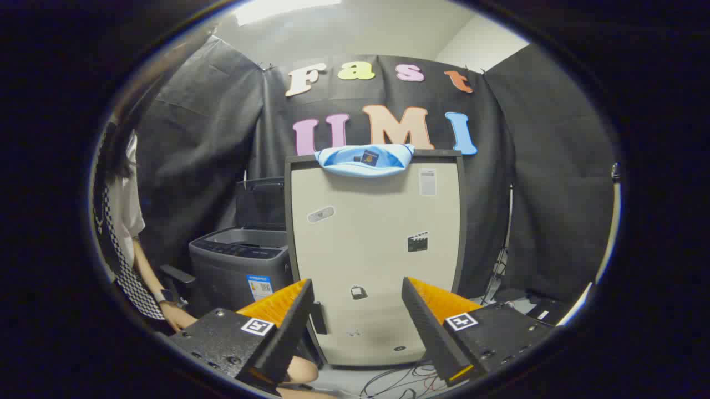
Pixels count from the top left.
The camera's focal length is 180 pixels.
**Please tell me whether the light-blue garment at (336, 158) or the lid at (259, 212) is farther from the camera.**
lid

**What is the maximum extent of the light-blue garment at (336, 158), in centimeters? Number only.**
15.8

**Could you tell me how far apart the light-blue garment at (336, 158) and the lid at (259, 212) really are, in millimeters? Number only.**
499

